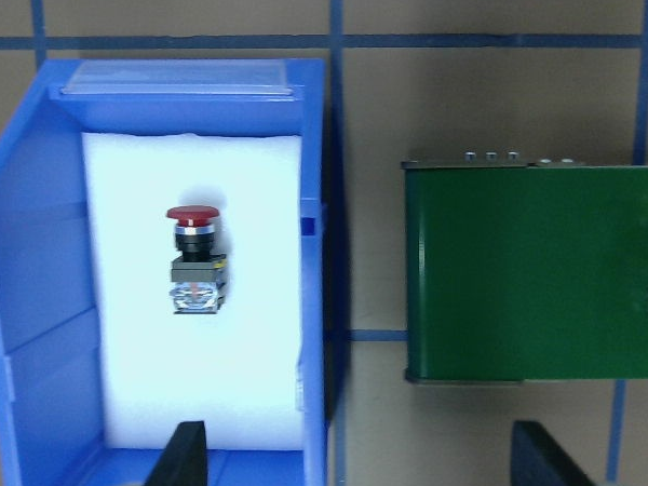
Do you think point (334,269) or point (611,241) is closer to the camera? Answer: Point (611,241)
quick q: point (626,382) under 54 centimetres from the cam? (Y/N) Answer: Y
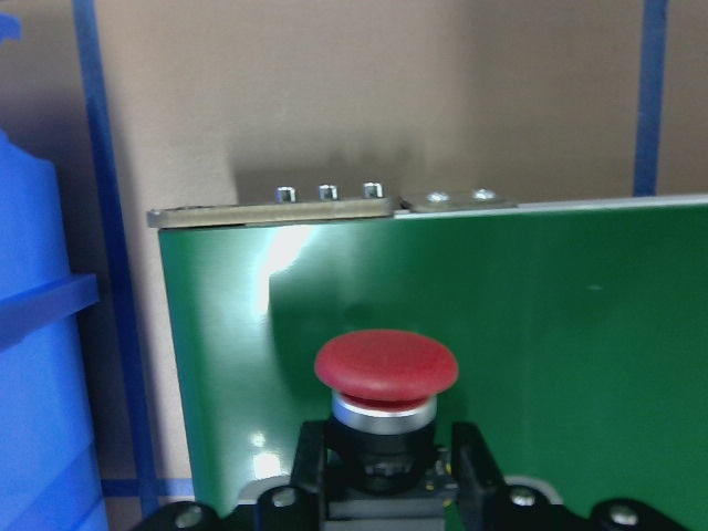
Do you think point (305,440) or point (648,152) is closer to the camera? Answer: Point (305,440)
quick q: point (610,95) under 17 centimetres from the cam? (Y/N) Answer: N
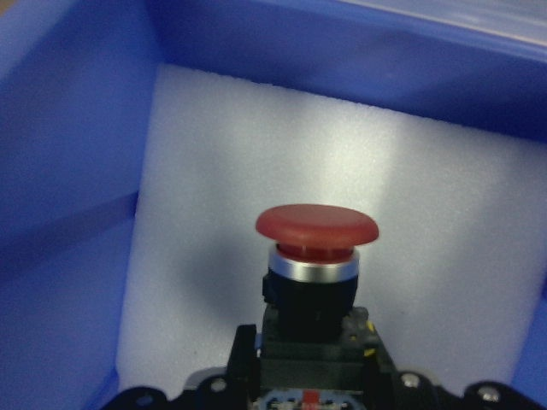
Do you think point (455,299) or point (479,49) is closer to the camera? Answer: Point (479,49)
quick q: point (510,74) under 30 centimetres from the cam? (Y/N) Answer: Y
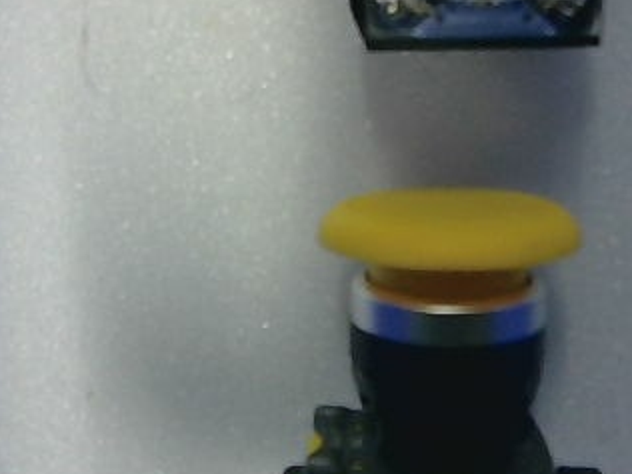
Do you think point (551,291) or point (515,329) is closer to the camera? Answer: Point (515,329)
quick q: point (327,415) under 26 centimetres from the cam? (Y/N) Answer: Y
